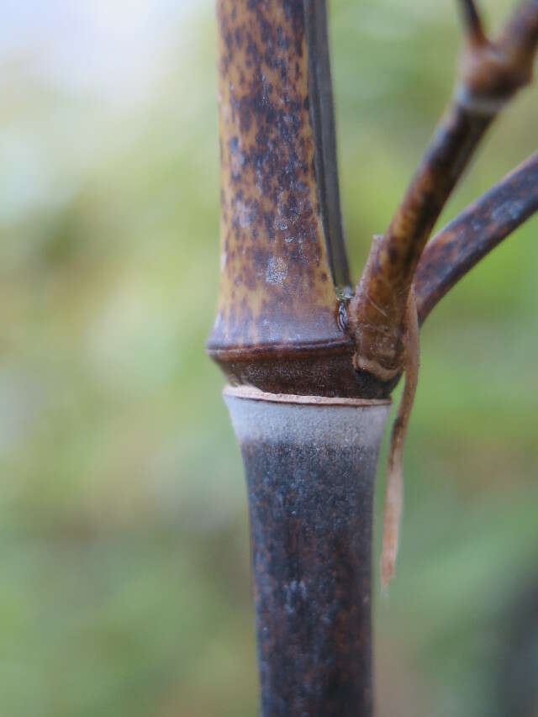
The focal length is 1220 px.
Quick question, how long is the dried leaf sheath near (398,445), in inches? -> about 1.2 in
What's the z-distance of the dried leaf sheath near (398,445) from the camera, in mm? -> about 127 mm
